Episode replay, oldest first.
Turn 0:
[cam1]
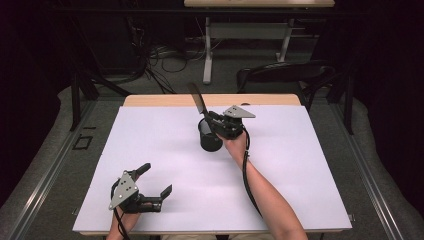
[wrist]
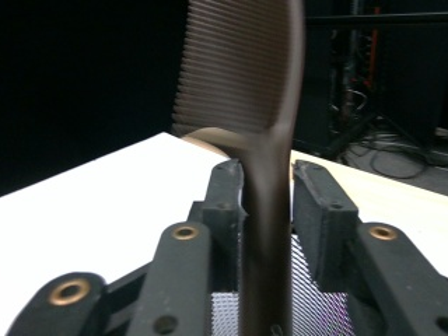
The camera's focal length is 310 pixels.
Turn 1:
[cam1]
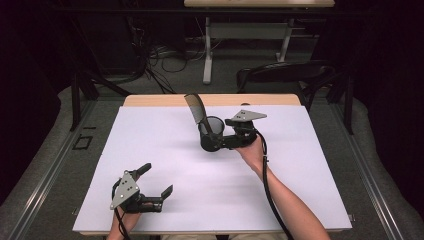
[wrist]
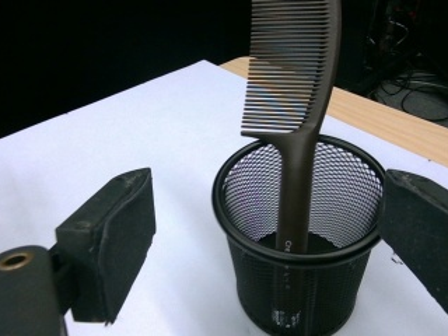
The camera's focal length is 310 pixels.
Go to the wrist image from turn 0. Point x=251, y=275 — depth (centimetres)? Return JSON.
{"result_cm": 8.9}
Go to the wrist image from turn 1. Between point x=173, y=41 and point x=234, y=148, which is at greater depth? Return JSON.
{"result": "point x=173, y=41"}
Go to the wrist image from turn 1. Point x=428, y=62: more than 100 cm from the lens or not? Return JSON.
{"result": true}
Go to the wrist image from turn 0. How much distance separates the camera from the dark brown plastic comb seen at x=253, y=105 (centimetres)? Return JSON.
{"result_cm": 11.4}
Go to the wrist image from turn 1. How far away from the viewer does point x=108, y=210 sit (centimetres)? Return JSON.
{"result_cm": 6.8}
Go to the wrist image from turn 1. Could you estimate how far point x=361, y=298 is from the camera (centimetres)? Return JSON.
{"result_cm": 19.9}
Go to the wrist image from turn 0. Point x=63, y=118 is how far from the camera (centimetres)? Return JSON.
{"result_cm": 67.6}
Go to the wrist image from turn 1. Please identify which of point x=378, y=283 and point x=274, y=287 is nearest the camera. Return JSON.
{"result": "point x=274, y=287"}
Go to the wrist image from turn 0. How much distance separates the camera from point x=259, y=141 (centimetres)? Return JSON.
{"result_cm": 10.6}
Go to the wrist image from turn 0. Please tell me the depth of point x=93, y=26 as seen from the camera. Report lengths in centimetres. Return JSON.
{"result_cm": 66.5}
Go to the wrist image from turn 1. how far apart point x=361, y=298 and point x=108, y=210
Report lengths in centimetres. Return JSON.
{"result_cm": 19.3}
